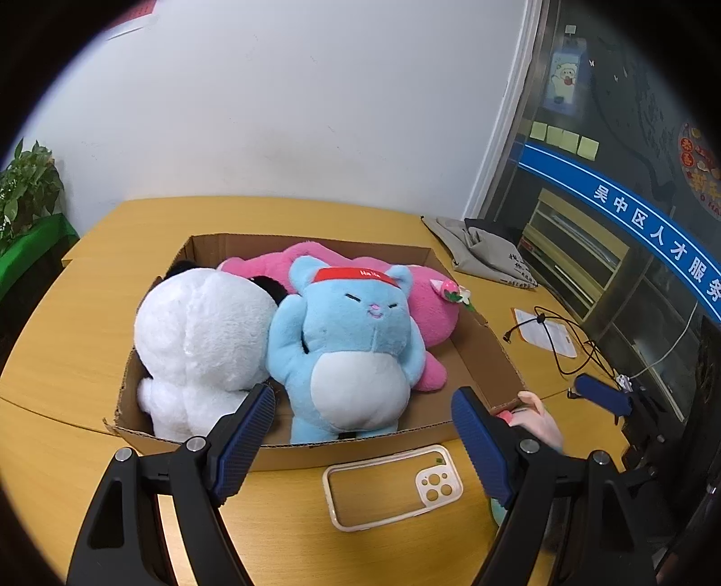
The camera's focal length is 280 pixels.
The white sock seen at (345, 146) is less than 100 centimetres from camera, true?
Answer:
I'd need a view that shows the white sock, and this one doesn't.
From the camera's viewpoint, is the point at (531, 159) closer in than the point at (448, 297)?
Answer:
No.
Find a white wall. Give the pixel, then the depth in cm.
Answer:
(271, 90), 58.1 centimetres
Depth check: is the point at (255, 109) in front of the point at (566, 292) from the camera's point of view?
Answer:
Yes.
